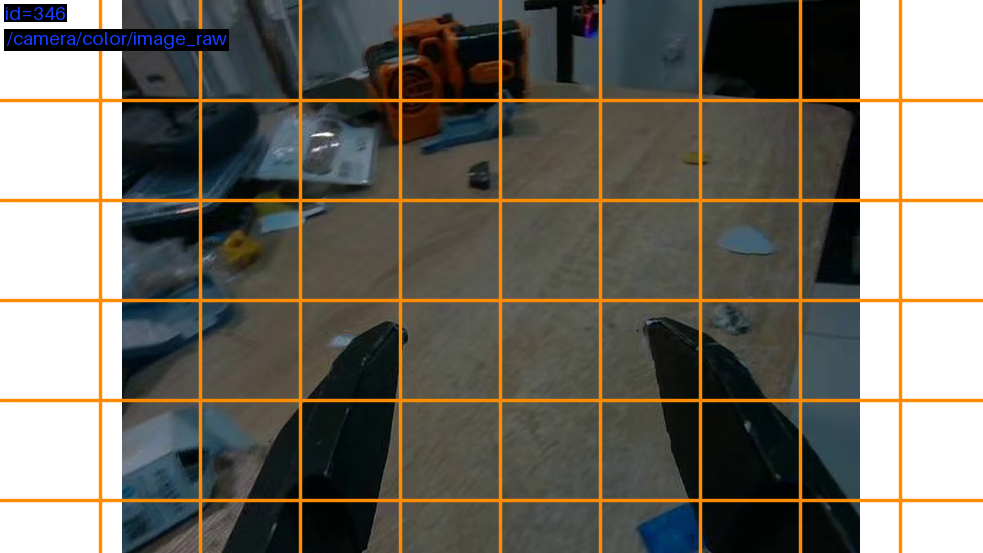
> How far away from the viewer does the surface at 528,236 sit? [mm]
About 373 millimeters.
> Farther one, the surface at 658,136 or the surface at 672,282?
The surface at 658,136.
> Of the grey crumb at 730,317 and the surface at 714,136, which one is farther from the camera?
The surface at 714,136.
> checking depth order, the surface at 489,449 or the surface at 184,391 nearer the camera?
The surface at 489,449.
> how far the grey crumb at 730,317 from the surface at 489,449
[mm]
About 160 millimeters.
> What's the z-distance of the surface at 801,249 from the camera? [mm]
About 312 millimeters.
